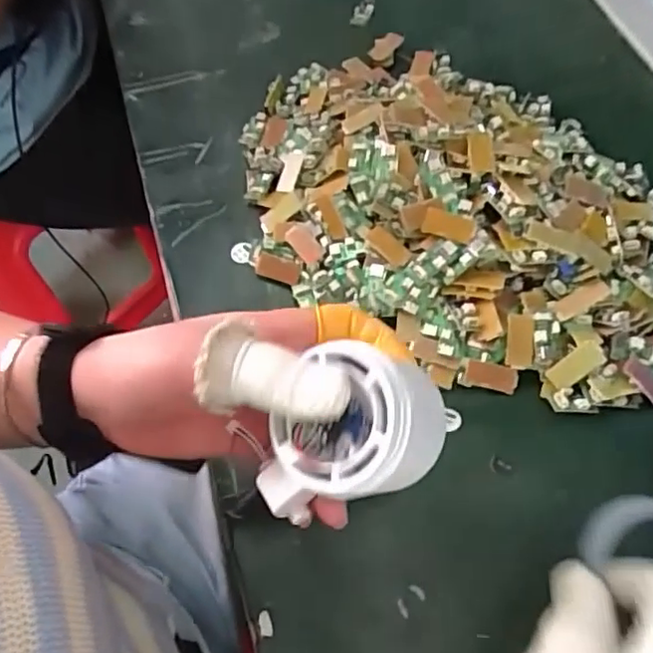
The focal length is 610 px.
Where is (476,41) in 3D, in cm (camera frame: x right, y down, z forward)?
(12.8, -24.6, 55.6)

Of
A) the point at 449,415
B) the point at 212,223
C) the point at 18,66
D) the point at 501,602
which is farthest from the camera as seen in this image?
the point at 18,66

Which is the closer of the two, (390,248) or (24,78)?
(390,248)

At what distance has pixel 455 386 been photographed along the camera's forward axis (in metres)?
0.37

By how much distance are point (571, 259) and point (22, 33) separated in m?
0.66

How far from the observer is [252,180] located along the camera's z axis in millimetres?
449

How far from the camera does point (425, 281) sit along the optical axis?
38.3 centimetres

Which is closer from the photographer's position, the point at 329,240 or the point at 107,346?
the point at 107,346

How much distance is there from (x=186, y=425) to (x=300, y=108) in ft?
1.00

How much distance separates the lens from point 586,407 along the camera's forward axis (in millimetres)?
356

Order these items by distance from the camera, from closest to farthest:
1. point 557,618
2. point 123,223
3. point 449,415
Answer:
1. point 557,618
2. point 449,415
3. point 123,223

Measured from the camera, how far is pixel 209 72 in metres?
0.52

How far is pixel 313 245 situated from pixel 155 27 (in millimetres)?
299

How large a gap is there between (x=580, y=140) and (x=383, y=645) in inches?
14.21

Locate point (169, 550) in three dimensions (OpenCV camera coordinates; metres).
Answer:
(-0.129, 0.184, 0.485)

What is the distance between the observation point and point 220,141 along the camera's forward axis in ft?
1.57

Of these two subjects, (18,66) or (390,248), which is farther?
(18,66)

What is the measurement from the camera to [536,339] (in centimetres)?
36.9

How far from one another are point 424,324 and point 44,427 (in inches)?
8.88

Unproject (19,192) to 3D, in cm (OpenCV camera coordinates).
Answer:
(-42.4, -18.3, 82.9)

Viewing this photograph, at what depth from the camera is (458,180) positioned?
0.41 meters

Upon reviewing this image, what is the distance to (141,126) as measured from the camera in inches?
19.40
